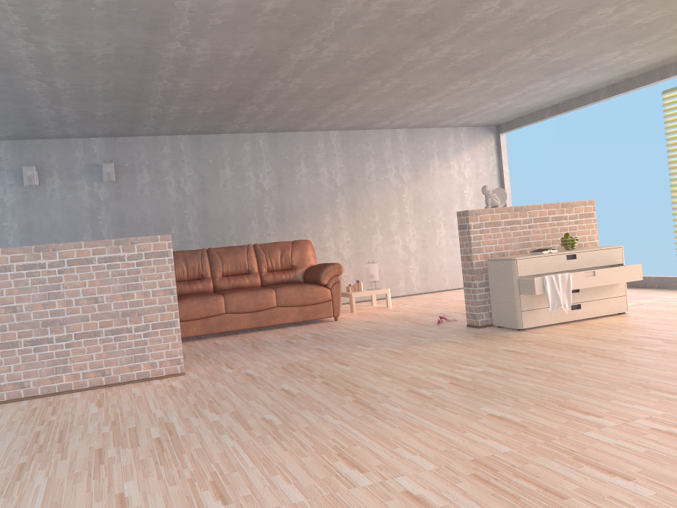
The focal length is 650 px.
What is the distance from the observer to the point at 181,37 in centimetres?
472

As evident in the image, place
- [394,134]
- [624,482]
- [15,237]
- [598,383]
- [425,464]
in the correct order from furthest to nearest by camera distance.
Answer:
1. [394,134]
2. [15,237]
3. [598,383]
4. [425,464]
5. [624,482]

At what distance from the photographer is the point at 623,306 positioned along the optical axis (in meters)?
5.75

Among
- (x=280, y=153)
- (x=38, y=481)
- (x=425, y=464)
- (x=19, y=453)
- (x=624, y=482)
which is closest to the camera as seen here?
(x=624, y=482)

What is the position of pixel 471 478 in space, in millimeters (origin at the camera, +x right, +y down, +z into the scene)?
(469, 792, 2297)

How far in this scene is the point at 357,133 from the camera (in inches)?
368

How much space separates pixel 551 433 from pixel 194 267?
5474 millimetres

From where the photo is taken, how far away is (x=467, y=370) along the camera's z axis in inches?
160

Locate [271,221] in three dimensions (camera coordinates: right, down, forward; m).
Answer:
(-0.91, -0.45, 8.89)

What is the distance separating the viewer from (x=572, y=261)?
18.3 feet

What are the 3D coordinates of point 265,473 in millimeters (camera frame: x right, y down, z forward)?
(-283, 860, 2555)

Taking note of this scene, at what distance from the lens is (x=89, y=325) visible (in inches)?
184

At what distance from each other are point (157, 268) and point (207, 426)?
1814 millimetres

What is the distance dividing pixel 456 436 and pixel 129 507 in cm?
133

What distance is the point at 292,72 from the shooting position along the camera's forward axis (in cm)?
596

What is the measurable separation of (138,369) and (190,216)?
158 inches

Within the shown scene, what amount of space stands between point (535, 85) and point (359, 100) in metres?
2.04

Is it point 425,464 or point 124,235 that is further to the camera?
point 124,235

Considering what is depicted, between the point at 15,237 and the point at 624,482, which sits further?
the point at 15,237

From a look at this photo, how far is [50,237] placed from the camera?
313 inches

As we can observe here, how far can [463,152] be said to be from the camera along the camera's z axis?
993cm

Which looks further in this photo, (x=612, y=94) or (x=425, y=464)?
(x=612, y=94)

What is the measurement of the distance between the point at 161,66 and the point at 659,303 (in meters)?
5.05
